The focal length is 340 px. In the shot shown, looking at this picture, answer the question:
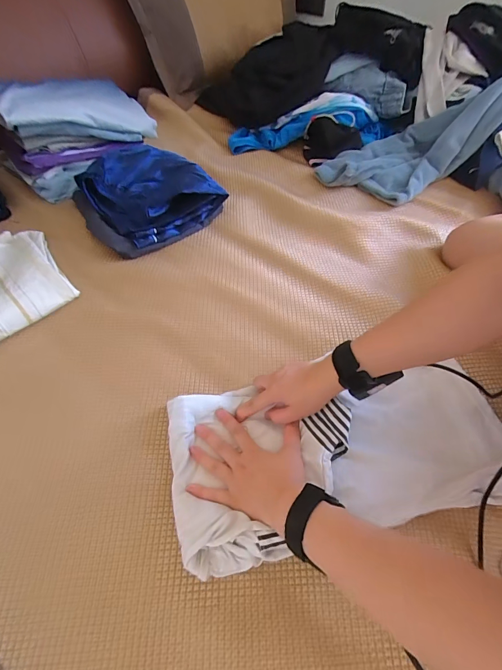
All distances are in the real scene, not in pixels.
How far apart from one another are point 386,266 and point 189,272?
0.368m

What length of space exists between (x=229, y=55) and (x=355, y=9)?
1.130 meters

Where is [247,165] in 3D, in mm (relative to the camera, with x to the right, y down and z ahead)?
(-9, -416, 824)

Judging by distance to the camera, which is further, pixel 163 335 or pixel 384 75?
pixel 384 75

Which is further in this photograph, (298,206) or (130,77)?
(130,77)

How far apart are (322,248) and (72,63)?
109.7cm

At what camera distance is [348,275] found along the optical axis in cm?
61.6

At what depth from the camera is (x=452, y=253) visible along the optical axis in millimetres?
620

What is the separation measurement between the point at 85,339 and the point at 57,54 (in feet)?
3.565

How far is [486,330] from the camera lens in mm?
293

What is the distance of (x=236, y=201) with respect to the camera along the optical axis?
0.747 m

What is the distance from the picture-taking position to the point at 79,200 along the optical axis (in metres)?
0.719

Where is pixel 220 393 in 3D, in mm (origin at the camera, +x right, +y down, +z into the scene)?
(-45, 85, 489)

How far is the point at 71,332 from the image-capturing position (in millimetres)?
534

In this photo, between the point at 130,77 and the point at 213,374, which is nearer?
the point at 213,374

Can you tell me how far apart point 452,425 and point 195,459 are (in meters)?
0.340

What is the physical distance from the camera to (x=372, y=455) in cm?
41.3

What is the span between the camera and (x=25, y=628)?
12.92 inches

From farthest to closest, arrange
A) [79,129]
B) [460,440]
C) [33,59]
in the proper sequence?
1. [33,59]
2. [79,129]
3. [460,440]

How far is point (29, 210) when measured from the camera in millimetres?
725

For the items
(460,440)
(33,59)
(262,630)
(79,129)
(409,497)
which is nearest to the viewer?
(262,630)

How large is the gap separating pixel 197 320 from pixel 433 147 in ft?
2.242

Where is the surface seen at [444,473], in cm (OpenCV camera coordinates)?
(23.6, 16.8, 40.8)
